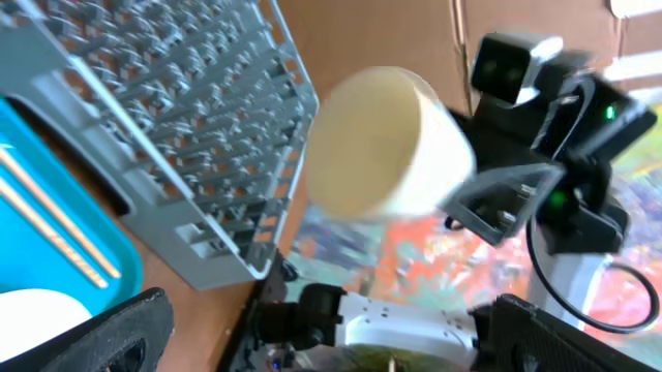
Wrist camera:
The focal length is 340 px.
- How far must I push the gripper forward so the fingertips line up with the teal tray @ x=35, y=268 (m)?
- Estimated 0.164 m.
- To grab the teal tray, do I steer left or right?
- Left!
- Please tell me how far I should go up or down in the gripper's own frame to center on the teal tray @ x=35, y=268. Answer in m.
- It's 0.124 m down in the gripper's frame.
